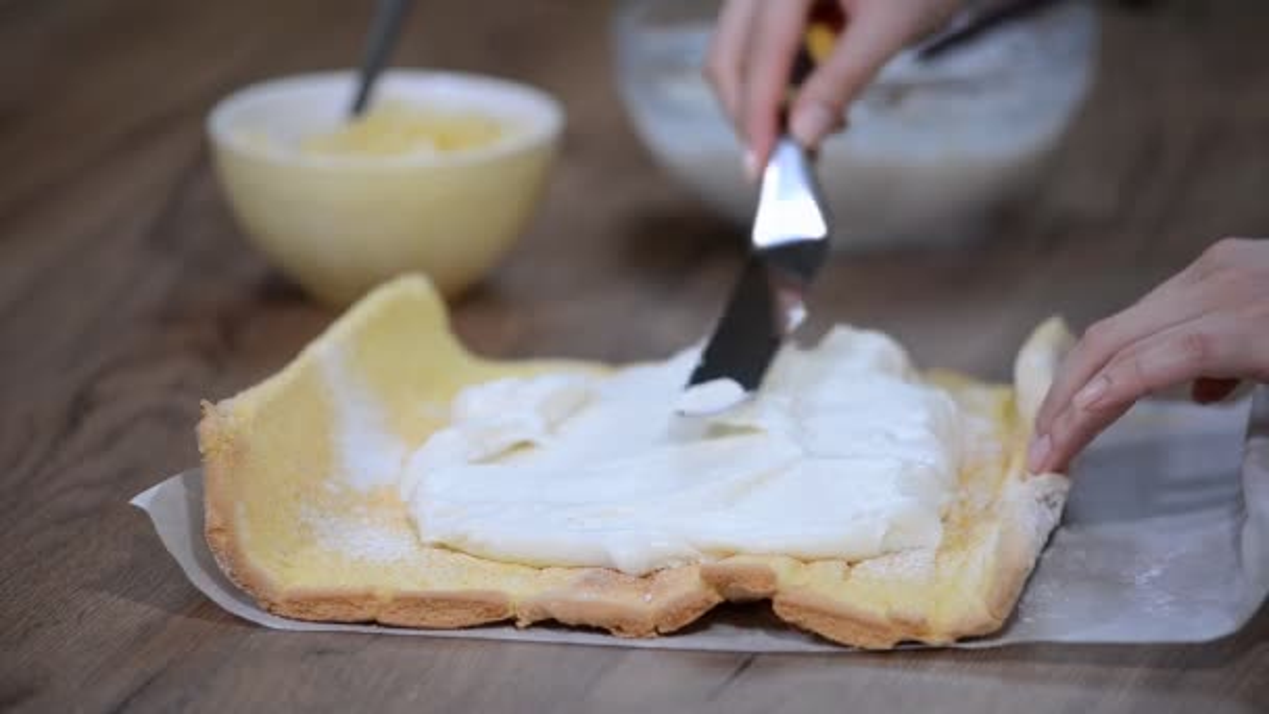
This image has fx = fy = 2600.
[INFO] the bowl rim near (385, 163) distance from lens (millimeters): 1131
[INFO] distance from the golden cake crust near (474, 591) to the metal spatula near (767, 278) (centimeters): 21.8
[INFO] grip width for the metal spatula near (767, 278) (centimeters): 2.6
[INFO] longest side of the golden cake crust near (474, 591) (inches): 11.2
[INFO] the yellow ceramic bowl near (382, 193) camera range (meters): 1.134
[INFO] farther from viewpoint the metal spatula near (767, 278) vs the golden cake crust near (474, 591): metal spatula
